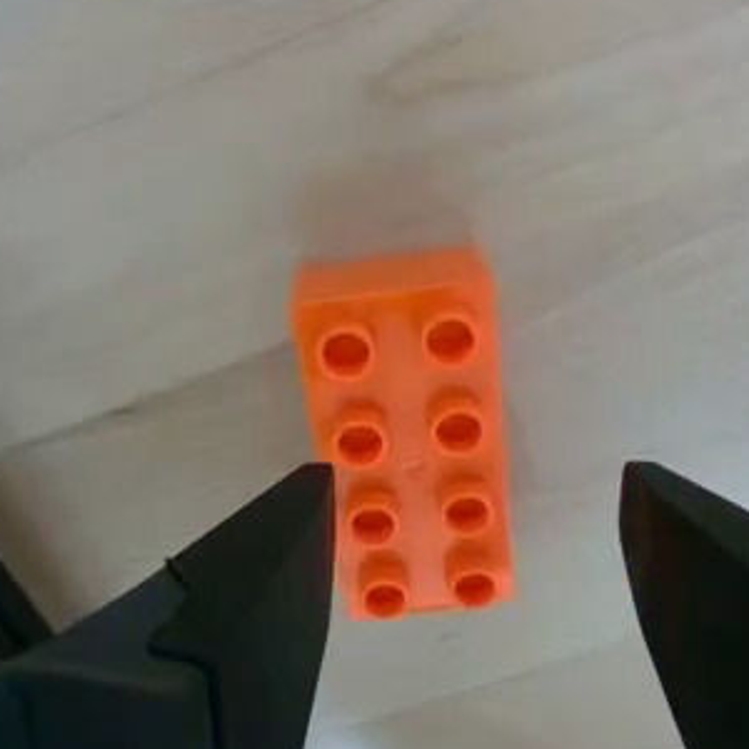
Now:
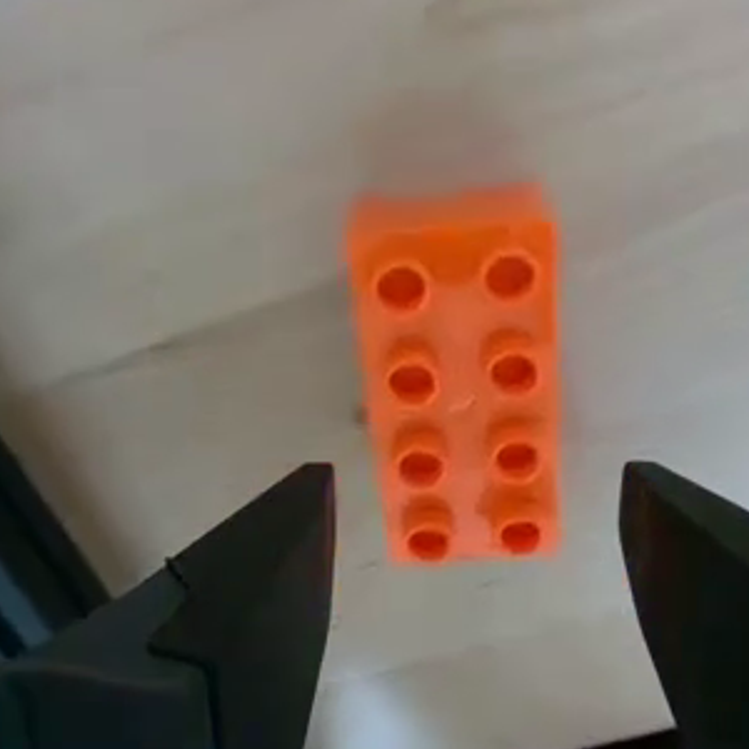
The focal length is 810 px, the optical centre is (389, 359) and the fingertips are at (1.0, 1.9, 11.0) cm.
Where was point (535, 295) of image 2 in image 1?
[476, 355]
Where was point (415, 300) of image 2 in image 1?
[360, 364]
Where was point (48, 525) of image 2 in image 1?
[11, 595]
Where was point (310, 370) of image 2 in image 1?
[263, 431]
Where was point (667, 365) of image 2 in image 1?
[613, 415]
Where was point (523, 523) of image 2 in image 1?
[476, 575]
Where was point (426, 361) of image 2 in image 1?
[373, 421]
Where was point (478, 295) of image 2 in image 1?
[420, 357]
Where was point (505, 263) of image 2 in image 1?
[446, 325]
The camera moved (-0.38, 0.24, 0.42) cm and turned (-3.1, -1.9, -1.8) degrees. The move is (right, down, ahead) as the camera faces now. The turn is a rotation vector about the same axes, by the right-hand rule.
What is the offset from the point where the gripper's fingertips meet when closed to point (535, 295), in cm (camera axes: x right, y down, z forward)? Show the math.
Match in image 1: (476, 355)
Lens distortion: small
With the camera's turn undone = (476, 355) rotated by (3.1, 1.9, 1.8) degrees = (504, 314)
Disparity in x = 504 - 535 = -31 px
Pixels from centre = 504 - 389 = 115 px
Depth = (focal length * move right - pixels from centre * move ahead) / disparity = (810 * (-0.38) - 115 * 0.42) / (-31) = (-307.8 - 48.3) / (-31) = -356.1 / (-31) = 11.5 cm
Right of the camera = (x - centre x) * depth / focal length = (535 - 389) * 11.5 / 810 = 2.1 cm
Down from the camera = (y - centre y) * depth / focal length = (295 - 359) * 11.5 / 810 = -0.9 cm
Offset = (right, down, depth) - fingertips = (2.1, -0.9, 11.5) - (1.0, 1.9, 11.0) = (1.1, -2.8, 0.5) cm
Would the fingertips close on that exact spot? no
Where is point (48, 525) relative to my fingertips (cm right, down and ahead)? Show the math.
Match in image 1: (11, 595)
Lens distortion: small
With the camera's turn undone = (11, 595) rotated by (3.1, 1.9, 1.8) degrees = (42, 534)
Disparity in y = 534 - 525 = 9 px, too small to triangulate
Depth ≈ 15.5 cm
Right of the camera = (x - centre x) * depth / focal length = (48 - 389) * 15.5 / 810 = -6.5 cm
Down from the camera = (y - centre y) * depth / focal length = (525 - 359) * 15.5 / 810 = 3.2 cm
Offset = (right, down, depth) - fingertips = (-6.5, 3.2, 15.5) - (1.0, 1.9, 11.0) = (-7.5, 1.3, 4.5) cm
Would the fingertips close on that exact spot? no
